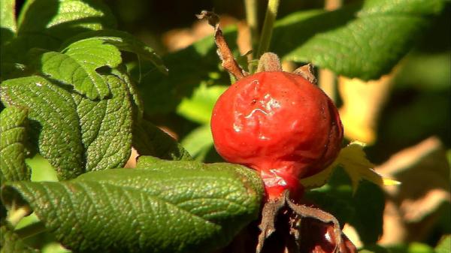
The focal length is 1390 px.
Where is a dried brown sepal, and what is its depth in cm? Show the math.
Position in the image: (222, 45)
Opposite edges: (205, 10), (238, 79)
Span in pixels = √((238 − 205)² + (79 − 10)²) = 76 px
Physical span ≈ 1.4 cm
Distance from the camera = focal length × physical span / span in pixels = 1390 × 1.4 / 76 = 25.6 cm
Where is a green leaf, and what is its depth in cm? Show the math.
Position in the image: (122, 44)
Opposite edges: (71, 37), (167, 69)
Span in pixels = √((167 − 71)² + (69 − 37)²) = 101 px
Physical span ≈ 1.9 cm
Distance from the camera = focal length × physical span / span in pixels = 1390 × 1.9 / 101 = 26.1 cm
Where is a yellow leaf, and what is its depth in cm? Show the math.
Position in the image: (352, 169)
Opposite edges: (300, 180), (398, 182)
Span in pixels = √((398 − 300)² + (182 − 180)²) = 98 px
Physical span ≈ 1.9 cm
Distance from the camera = focal length × physical span / span in pixels = 1390 × 1.9 / 98 = 26.9 cm
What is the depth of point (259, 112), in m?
0.241
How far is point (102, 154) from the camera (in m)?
0.245
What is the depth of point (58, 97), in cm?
24.5
